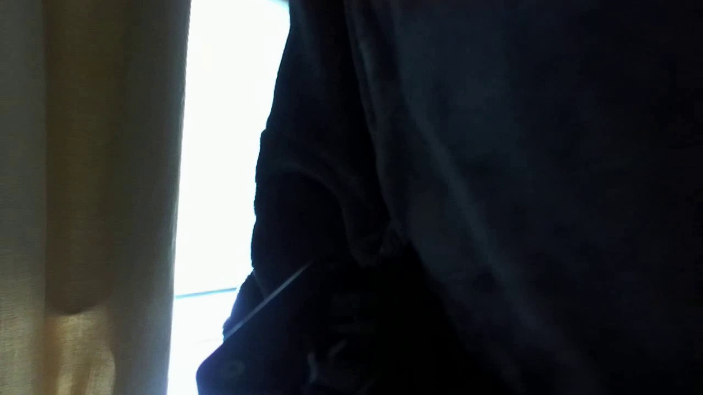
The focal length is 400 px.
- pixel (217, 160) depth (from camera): 1016 millimeters
